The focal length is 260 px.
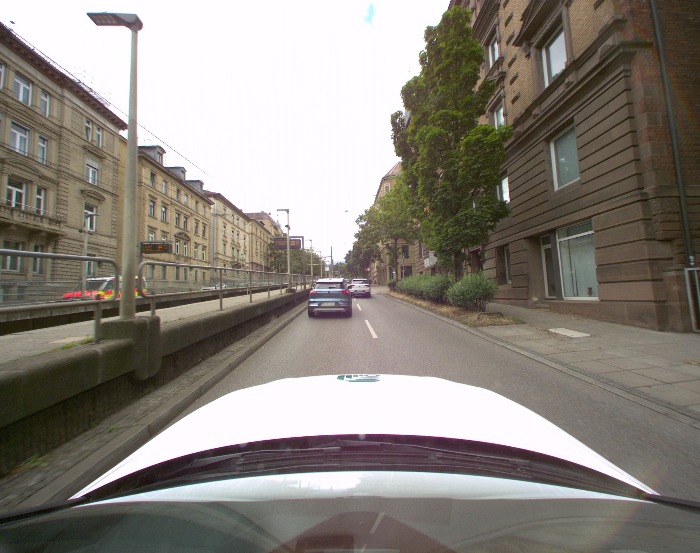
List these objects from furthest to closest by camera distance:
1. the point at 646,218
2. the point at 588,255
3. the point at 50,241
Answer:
1. the point at 50,241
2. the point at 588,255
3. the point at 646,218

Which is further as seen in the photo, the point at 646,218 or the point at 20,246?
the point at 20,246

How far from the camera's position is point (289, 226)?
42.2ft

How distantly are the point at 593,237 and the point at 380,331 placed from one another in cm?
670

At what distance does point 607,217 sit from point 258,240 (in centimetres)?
6732

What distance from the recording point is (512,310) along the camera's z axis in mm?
9861

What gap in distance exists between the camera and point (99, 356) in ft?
8.26

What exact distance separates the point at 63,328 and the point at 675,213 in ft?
40.9

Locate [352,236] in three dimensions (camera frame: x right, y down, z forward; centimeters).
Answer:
(-17, -304, 2073)

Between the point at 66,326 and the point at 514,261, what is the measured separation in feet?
43.7

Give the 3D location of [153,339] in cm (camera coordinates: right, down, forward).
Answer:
(-252, 79, 327)

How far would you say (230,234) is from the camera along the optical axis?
49667 millimetres

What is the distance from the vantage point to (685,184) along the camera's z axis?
20.8ft

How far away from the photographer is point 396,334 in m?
7.22

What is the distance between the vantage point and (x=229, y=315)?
17.8 feet

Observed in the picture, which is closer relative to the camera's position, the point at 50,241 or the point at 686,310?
the point at 686,310

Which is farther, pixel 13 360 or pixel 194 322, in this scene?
pixel 194 322

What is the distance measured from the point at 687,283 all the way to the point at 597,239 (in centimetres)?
198

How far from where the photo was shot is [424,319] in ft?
32.4

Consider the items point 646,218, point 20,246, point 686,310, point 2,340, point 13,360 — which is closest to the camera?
point 13,360

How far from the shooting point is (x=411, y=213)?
468 inches

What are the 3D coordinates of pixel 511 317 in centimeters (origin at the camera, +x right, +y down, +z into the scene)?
(484, 130, 809)

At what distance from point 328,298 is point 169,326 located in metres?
6.24
